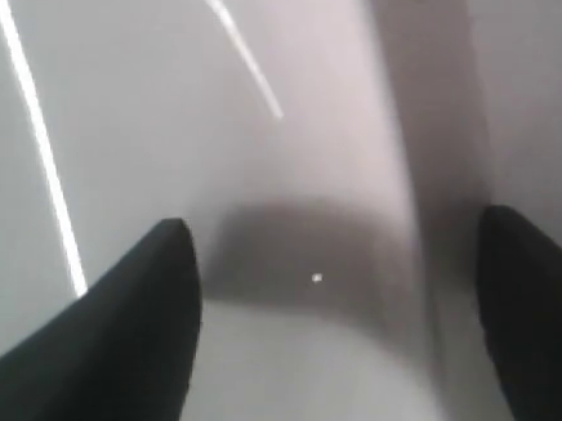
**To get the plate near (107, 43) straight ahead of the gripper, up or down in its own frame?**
up

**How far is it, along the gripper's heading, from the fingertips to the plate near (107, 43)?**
1.4 cm

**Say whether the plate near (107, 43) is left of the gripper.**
yes

